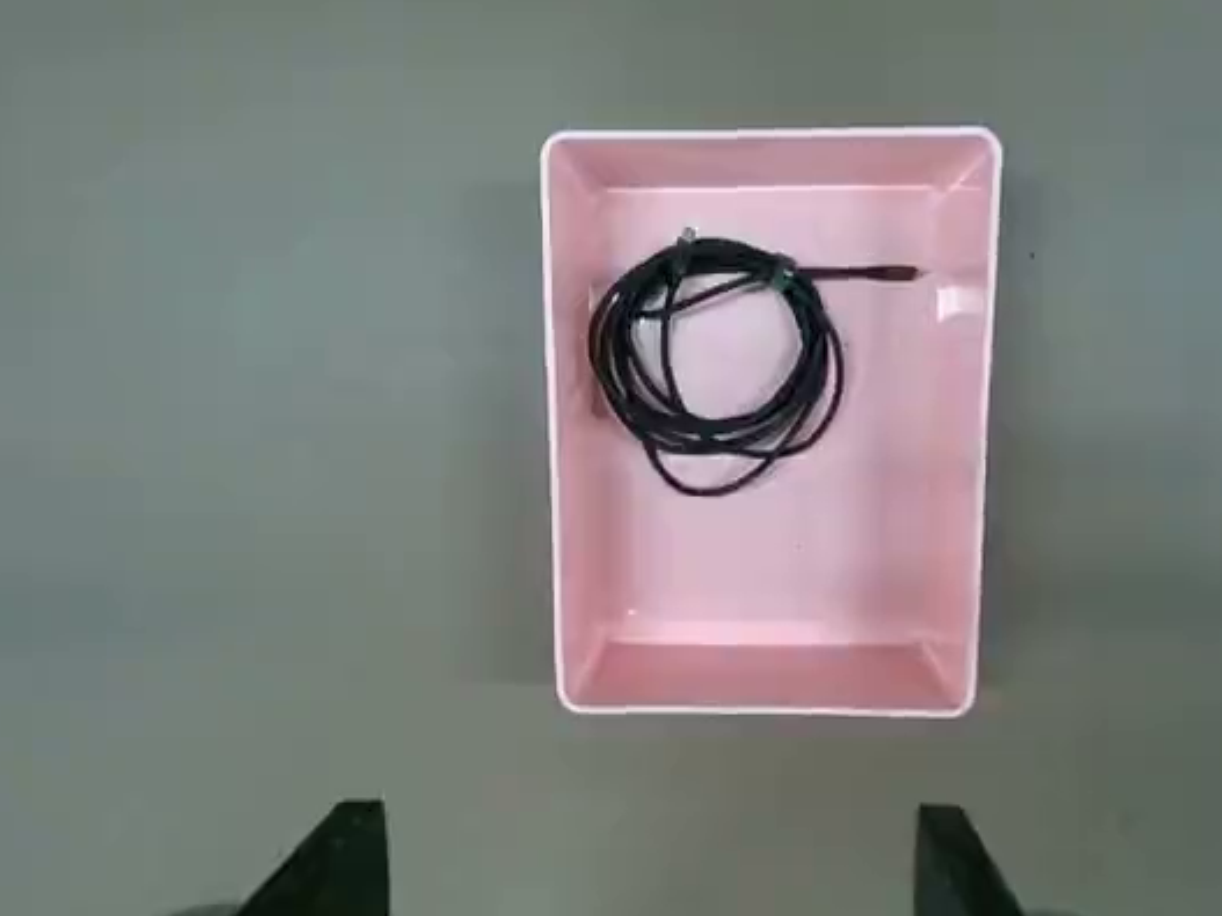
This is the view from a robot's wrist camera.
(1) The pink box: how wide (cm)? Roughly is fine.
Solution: 24 centimetres
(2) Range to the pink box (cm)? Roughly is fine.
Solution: 61 centimetres
